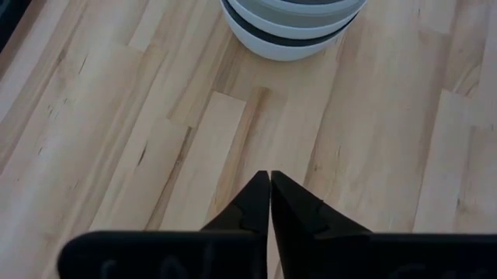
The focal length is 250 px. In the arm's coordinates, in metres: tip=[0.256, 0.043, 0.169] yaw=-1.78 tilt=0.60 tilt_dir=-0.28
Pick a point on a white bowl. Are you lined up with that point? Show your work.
White bowl: pixel (290, 32)
Where the gripper would land, going straight down: (252, 197)
Error right in the image ≈ 0.032 m
Error up in the image ≈ 0.148 m
Image right, in the arm's axes = (cos(yaw), sin(yaw)) = (cos(-1.78), sin(-1.78)) = (-0.208, -0.978)
Image up, in the arm's axes = (-sin(yaw), cos(yaw)) = (0.978, -0.208)
Move = error right * image right + error up * image up = 0.032 * (-0.208, -0.978) + 0.148 * (0.978, -0.208) = (0.138, -0.062) m
Goal = tip + move = (0.256, 0.043) + (0.138, -0.062) = (0.394, -0.019) m
Distance to move = sqrt(0.138^2 + (-0.062)^2) = 0.151 m
Lined up (within 0.02 m)? 0.151 >= 0.02, so no
